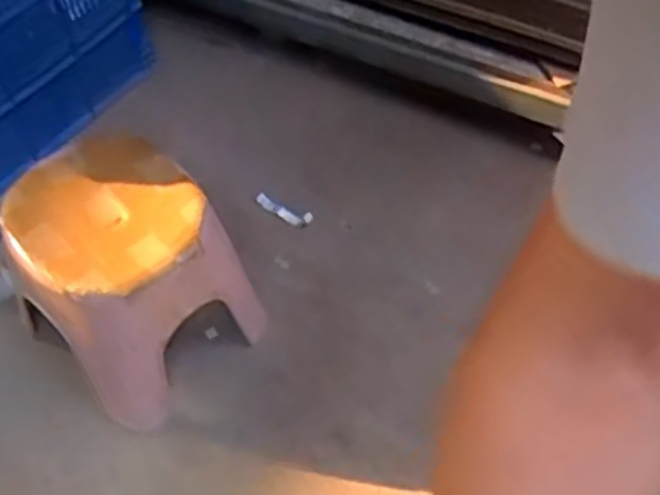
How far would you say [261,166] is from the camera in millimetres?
1672

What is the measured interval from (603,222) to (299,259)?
112.9cm

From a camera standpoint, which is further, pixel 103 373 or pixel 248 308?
pixel 248 308

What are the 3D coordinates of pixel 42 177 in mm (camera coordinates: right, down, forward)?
(-402, -98, 1119)

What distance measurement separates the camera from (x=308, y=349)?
4.181 ft

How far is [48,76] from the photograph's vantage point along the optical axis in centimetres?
144.6

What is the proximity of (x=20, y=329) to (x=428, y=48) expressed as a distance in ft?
2.80

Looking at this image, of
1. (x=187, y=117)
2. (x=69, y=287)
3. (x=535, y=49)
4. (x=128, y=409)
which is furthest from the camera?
(x=187, y=117)

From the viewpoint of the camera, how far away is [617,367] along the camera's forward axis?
314mm

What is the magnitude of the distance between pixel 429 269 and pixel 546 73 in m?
0.39

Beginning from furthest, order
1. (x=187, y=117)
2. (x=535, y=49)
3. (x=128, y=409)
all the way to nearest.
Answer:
(x=187, y=117)
(x=535, y=49)
(x=128, y=409)

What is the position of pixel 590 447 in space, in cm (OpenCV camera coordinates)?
(10.4, 8.0, 32.5)

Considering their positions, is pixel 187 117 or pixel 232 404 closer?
pixel 232 404

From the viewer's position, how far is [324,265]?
139.1 cm

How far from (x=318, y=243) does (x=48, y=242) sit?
50.7 centimetres

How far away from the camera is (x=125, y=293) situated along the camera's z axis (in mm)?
1010

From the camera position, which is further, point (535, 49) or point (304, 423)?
point (535, 49)

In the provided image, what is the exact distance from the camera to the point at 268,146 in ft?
5.47

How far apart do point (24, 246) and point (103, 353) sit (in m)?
0.17

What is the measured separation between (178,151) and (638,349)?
1382mm

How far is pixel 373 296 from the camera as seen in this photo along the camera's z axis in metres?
1.36

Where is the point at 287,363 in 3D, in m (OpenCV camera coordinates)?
(-0.066, 0.181, 1.255)

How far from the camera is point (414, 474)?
1160 millimetres
